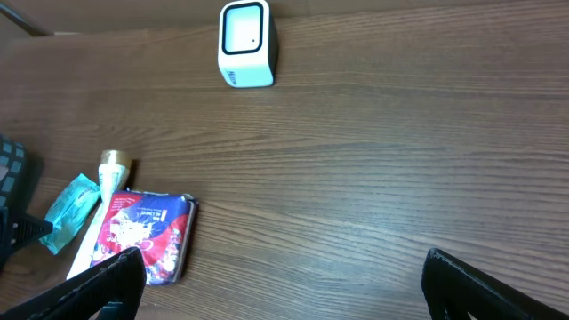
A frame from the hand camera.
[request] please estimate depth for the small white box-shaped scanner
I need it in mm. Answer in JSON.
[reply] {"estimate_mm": 465}
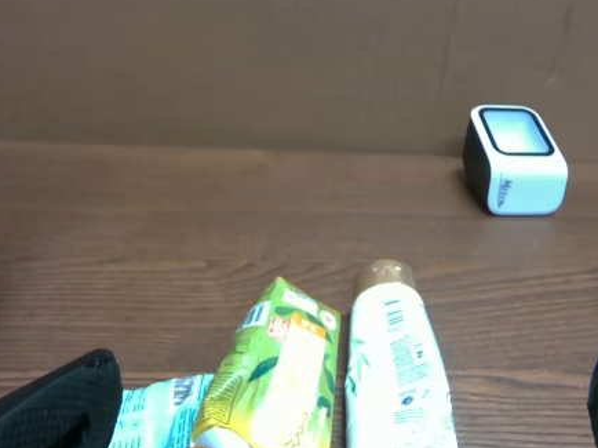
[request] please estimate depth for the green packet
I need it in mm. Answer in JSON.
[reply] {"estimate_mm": 222}
